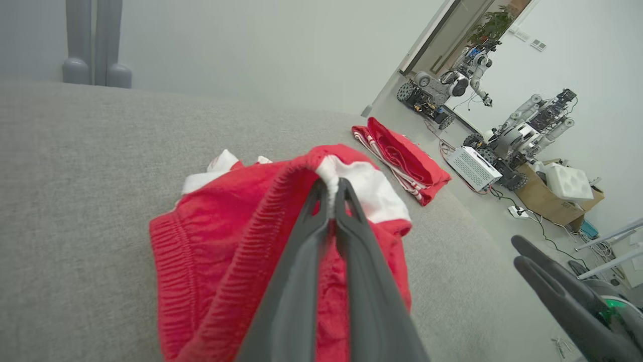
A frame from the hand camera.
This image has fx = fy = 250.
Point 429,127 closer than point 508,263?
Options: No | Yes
No

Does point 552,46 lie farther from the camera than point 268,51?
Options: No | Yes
Yes

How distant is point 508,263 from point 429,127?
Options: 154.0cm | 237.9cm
237.9cm

